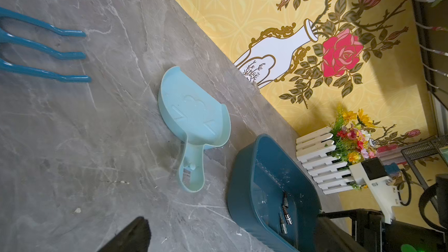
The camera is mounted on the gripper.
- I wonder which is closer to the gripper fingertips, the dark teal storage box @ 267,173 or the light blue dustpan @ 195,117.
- That's the light blue dustpan.
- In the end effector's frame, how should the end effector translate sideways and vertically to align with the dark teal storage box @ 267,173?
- Move 3.5 inches to the right and 7.3 inches down.
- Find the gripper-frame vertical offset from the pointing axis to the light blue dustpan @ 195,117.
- The up/down move of the end effector in its own frame that lines it up with the light blue dustpan @ 195,117 is 1.4 inches down.
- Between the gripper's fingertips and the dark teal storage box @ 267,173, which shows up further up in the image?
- In the image, the dark teal storage box @ 267,173 appears further up.
